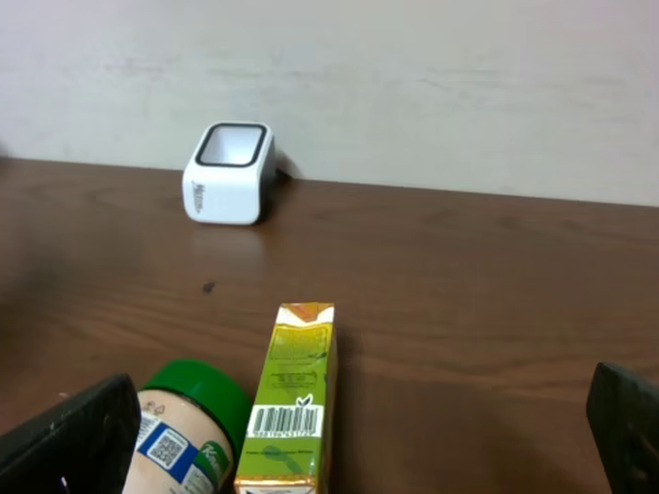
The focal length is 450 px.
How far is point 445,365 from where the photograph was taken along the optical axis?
0.325 meters

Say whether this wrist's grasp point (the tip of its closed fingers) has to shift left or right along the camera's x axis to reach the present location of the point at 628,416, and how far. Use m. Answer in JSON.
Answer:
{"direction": "right", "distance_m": 0.049}

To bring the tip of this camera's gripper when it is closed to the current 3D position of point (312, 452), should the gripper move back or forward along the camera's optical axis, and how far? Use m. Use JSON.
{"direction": "forward", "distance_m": 0.113}

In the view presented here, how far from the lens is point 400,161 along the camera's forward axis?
0.580 meters

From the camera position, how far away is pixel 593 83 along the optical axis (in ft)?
1.573

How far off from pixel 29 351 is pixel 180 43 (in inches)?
15.95

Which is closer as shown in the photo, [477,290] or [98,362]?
[98,362]

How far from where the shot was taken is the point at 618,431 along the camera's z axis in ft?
0.266

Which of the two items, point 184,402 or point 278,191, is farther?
point 278,191

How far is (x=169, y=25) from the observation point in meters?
0.562

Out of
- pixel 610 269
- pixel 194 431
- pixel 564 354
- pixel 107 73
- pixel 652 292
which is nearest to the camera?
pixel 194 431

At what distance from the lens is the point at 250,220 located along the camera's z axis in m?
0.507

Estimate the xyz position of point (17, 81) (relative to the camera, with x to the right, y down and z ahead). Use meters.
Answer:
(-0.442, -0.235, 0.653)

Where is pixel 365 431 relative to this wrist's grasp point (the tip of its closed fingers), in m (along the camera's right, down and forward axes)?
(0.018, 0.082, 0.185)

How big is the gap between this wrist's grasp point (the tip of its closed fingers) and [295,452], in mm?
131

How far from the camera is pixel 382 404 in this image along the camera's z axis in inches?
11.74

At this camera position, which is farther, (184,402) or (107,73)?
(107,73)

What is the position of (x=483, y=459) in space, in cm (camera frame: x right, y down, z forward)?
(9.3, 12.7, 26.1)

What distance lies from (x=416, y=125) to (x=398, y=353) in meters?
0.321

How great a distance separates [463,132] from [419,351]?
1.039 ft

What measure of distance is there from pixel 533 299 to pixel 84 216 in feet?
1.650

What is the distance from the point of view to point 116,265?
45.0cm

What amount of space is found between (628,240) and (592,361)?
0.215 meters

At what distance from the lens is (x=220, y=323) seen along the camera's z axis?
0.373 m

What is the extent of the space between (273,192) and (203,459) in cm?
41.5

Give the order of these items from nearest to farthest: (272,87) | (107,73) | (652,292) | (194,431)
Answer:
1. (194,431)
2. (652,292)
3. (272,87)
4. (107,73)

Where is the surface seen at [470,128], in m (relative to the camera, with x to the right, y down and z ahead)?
(0.174, -0.146, 0.537)
